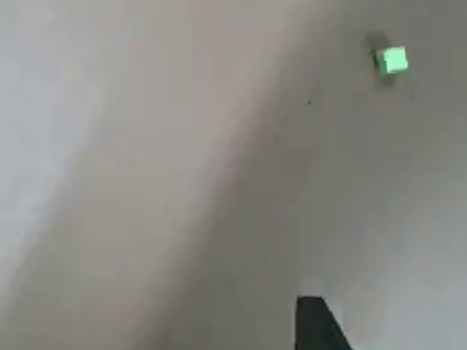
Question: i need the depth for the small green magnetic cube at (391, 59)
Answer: 50.8 cm

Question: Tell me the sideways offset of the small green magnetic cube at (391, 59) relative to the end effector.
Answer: 21.4 cm right

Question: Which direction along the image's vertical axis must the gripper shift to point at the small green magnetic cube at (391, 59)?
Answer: up

